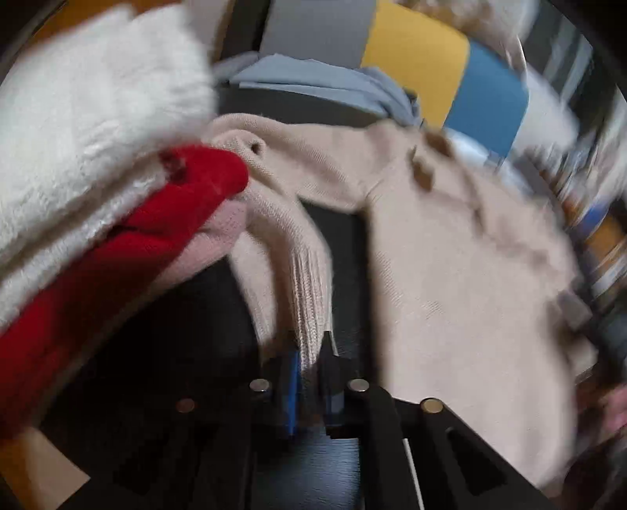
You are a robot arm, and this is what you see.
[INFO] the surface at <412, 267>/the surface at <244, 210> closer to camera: The surface at <244, 210>.
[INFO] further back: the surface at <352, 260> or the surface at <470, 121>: The surface at <470, 121>.
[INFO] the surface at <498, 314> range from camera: 15 centimetres.
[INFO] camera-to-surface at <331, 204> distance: 18 centimetres.
